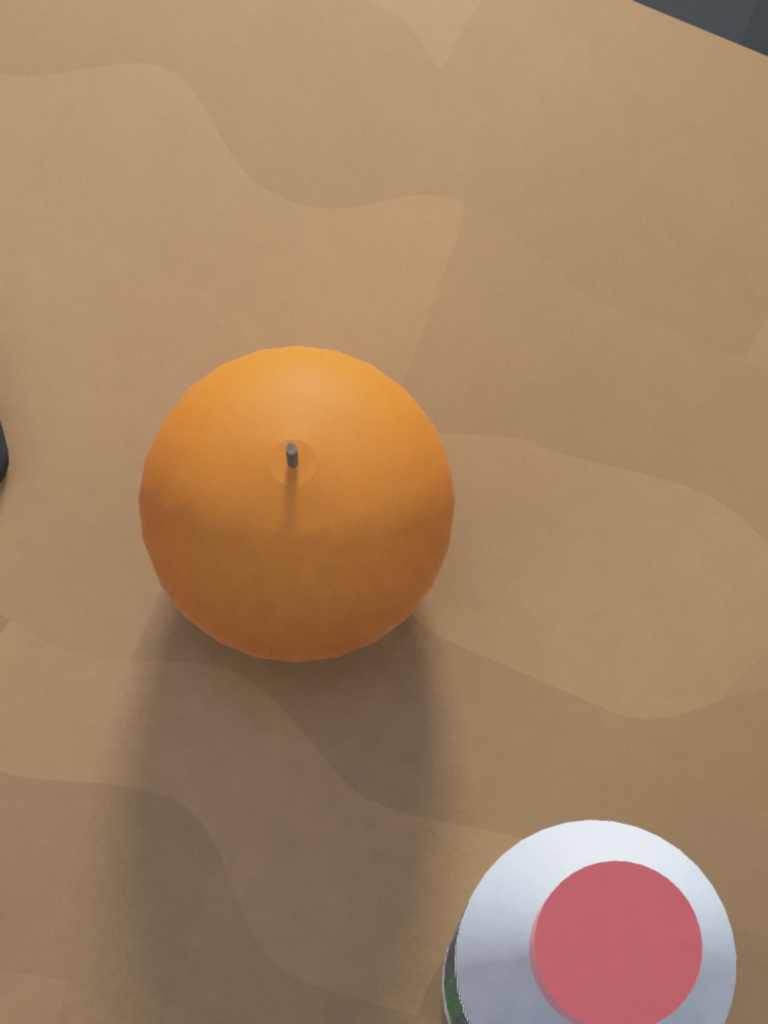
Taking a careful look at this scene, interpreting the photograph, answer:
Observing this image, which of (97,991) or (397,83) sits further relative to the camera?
(397,83)

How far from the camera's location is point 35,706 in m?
0.528

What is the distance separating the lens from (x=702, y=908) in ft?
1.384

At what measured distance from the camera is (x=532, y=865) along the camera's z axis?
424mm

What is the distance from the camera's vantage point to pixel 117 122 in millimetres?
569

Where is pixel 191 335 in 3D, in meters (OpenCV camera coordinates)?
(-0.048, -0.044, 0.553)

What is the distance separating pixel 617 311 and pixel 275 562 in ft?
0.431

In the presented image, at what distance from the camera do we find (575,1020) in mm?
393

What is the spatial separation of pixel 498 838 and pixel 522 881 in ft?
0.326

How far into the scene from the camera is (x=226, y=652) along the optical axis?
53.2 centimetres

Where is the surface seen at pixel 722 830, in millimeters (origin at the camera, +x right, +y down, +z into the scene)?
(80, 75, 521)

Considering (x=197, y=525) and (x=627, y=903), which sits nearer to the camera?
(x=627, y=903)

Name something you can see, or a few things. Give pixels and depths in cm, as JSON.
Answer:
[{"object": "bottle", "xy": [591, 935], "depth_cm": 39.3}]

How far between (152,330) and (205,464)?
0.085 meters

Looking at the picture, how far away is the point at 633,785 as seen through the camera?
1.720 feet

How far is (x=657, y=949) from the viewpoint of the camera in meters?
0.392
